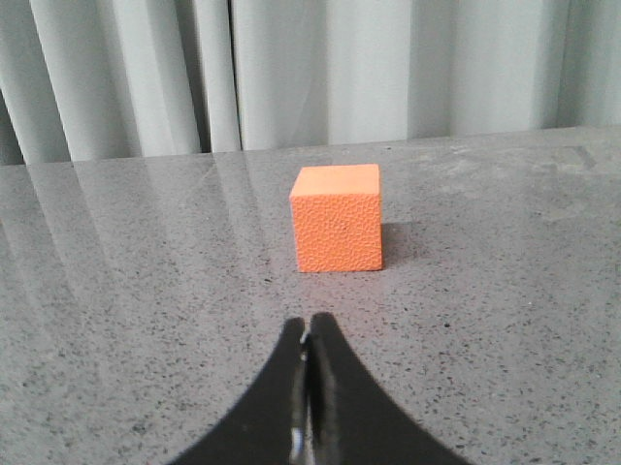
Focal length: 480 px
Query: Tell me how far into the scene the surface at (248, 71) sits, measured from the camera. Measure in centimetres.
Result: 62.4 centimetres.
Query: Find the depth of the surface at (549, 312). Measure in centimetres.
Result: 27.3 centimetres.
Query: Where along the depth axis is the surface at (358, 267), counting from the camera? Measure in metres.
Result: 0.334 metres.
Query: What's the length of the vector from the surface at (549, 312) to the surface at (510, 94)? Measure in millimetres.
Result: 434 millimetres.
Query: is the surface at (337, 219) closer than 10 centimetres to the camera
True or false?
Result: False.
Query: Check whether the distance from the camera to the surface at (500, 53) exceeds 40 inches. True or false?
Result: False.
